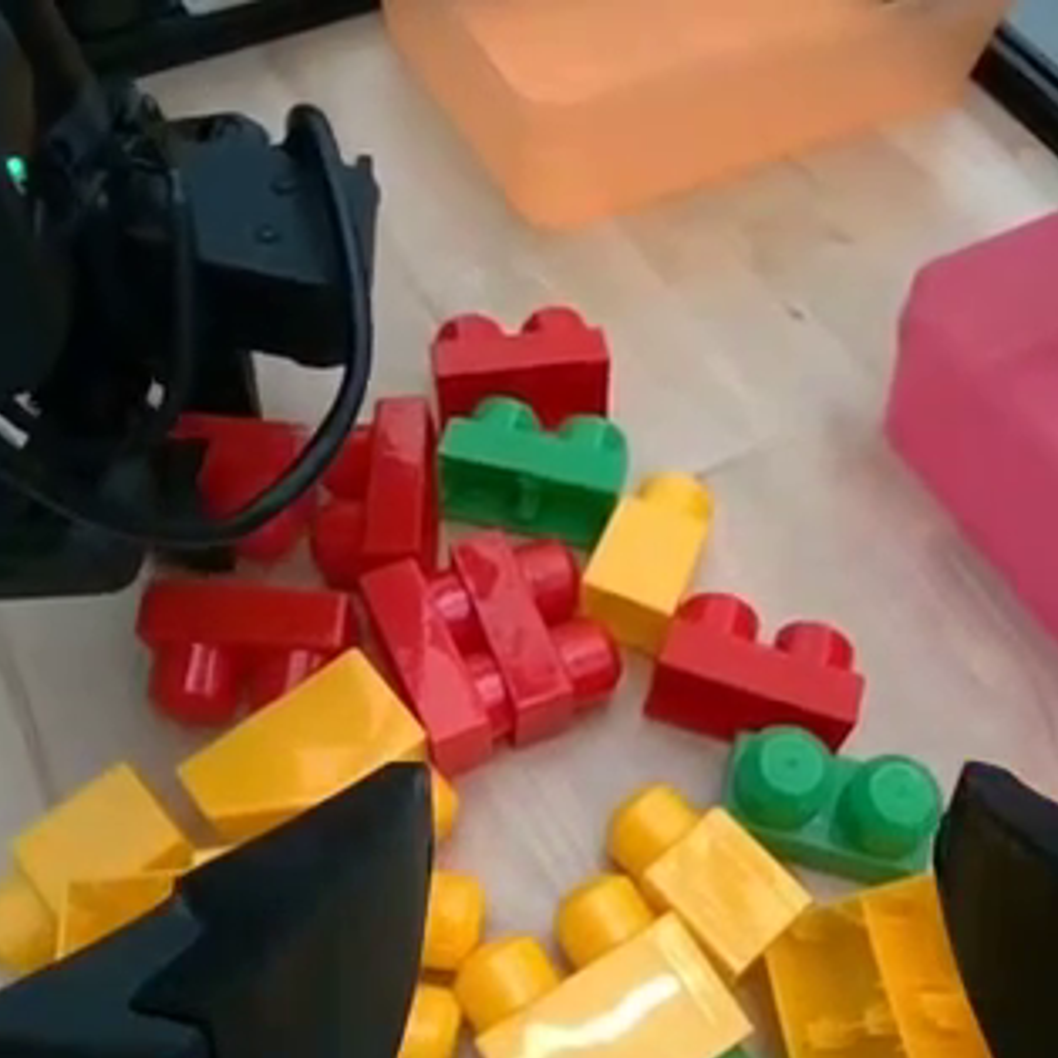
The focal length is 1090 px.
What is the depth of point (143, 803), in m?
0.300
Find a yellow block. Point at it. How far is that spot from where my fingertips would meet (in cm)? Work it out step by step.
Where the fingertips would meet: at (697, 799), depth ≈ 10.9 cm
Yellow block: at (335, 726), depth ≈ 31.8 cm
Ahead = object depth − fingertip depth = 31.8 − 10.9 = 20.9 cm
Right of the fingertips ≈ -8.5 cm
Down from the fingertips ≈ 1.4 cm
Distance = √(ahead² + right² + down²) = √(20.9² + (-8.5)² + 1.4²) = 22.6 cm
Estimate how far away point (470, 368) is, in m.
0.384
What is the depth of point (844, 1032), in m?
0.286
